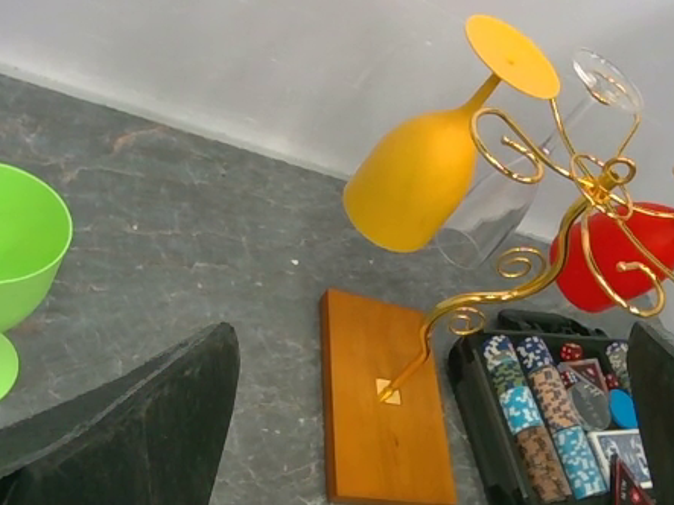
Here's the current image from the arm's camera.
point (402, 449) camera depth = 23.2 inches
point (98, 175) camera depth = 25.9 inches
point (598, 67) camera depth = 19.0 inches
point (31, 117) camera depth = 26.1 inches
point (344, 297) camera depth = 26.6 inches
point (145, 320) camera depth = 23.0 inches
